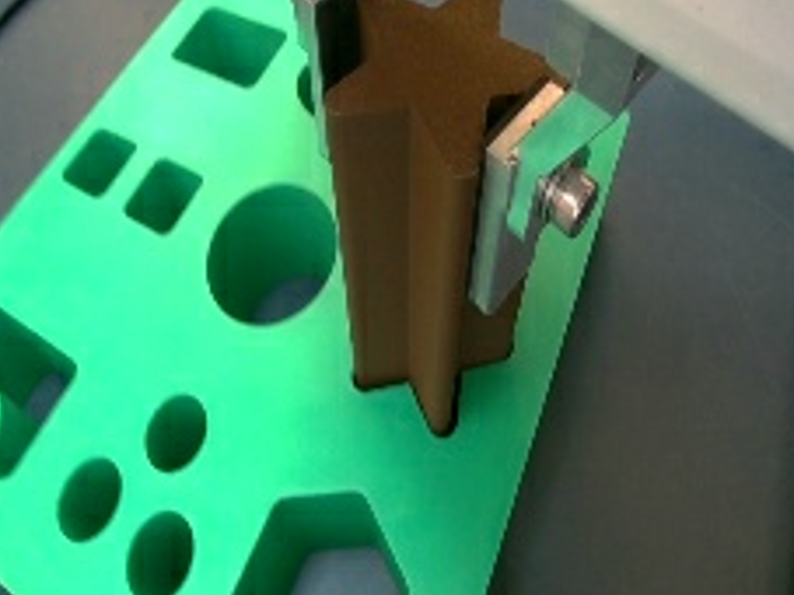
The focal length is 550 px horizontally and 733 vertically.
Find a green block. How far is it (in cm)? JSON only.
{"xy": [152, 463], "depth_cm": 18.6}
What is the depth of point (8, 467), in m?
0.198
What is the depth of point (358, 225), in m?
0.142
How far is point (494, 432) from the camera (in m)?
0.179
